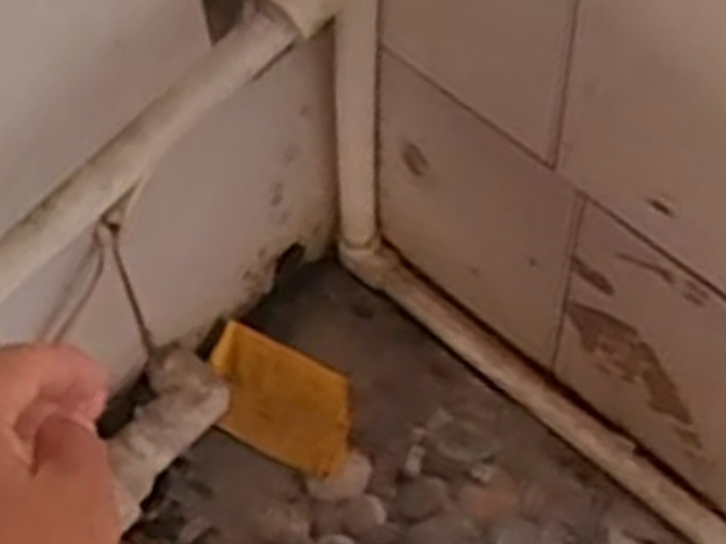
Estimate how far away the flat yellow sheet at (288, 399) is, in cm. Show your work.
Endpoints: (208, 361), (349, 431)
True size ≈ 11.7 cm
Size in the image = √((349 - 208)² + (431 - 361)²) = 157 px
Focal length ≈ 1290 px
Depth = focal length · true size / size in the image = 1290 · 11.7 / 157 = 96.1 cm
